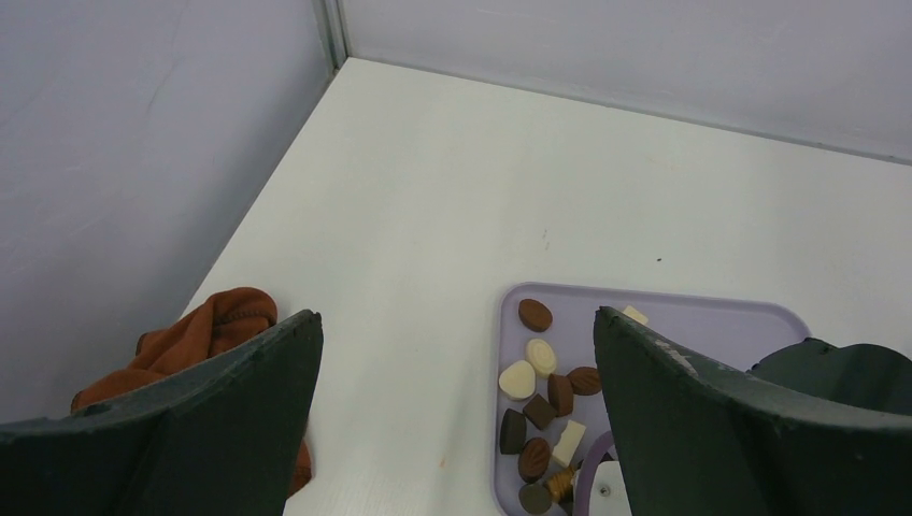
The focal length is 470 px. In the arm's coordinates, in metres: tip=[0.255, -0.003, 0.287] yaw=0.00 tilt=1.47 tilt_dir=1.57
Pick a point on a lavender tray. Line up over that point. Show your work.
Lavender tray: at (732, 330)
Spot straight below the gripper: (450, 470)
Gap right in the image ≈ 0.280 m
Gap up in the image ≈ 0.128 m
Image right, in the arm's axes = (cos(yaw), sin(yaw)) = (cos(0.00), sin(0.00)) = (1.000, 0.000)
Image up, in the arm's axes = (-sin(yaw), cos(yaw)) = (0.000, 1.000)
Move = gap right × image right + gap up × image up = 0.280 × (1.000, 0.000) + 0.128 × (0.000, 1.000) = (0.280, 0.128) m
New position = tip + move = (0.255, -0.003) + (0.280, 0.128) = (0.535, 0.125) m
Distance to move = √(0.280² + 0.128²) = 0.308 m
Lined up already (within 0.02 m)? 0.308 ≥ 0.02, so no
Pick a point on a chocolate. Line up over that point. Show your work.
Chocolate: at (537, 317)
Spot straight below the gripper: (450, 470)
Gap right in the image ≈ 0.081 m
Gap up in the image ≈ 0.133 m
Image right, in the arm's axes = (cos(yaw), sin(yaw)) = (cos(0.00), sin(0.00)) = (1.000, 0.000)
Image up, in the arm's axes = (-sin(yaw), cos(yaw)) = (0.000, 1.000)
Move = gap right × image right + gap up × image up = 0.081 × (1.000, 0.000) + 0.133 × (0.000, 1.000) = (0.081, 0.133) m
New position = tip + move = (0.255, -0.003) + (0.081, 0.133) = (0.336, 0.130) m
Distance to move = √(0.081² + 0.133²) = 0.156 m
Lined up already (within 0.02 m)? 0.156 ≥ 0.02, so no
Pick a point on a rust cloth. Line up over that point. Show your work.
Rust cloth: at (236, 314)
Spot straight below the gripper: (450, 470)
Gap right in the image ≈ -0.186 m
Gap up in the image ≈ 0.116 m
Image right, in the arm's axes = (cos(yaw), sin(yaw)) = (cos(0.00), sin(0.00)) = (1.000, 0.000)
Image up, in the arm's axes = (-sin(yaw), cos(yaw)) = (0.000, 1.000)
Move = gap right × image right + gap up × image up = -0.186 × (1.000, 0.000) + 0.116 × (0.000, 1.000) = (-0.186, 0.116) m
New position = tip + move = (0.255, -0.003) + (-0.186, 0.116) = (0.069, 0.113) m
Distance to move = √((-0.186)² + 0.116²) = 0.219 m
Lined up already (within 0.02 m)? 0.219 ≥ 0.02, so no
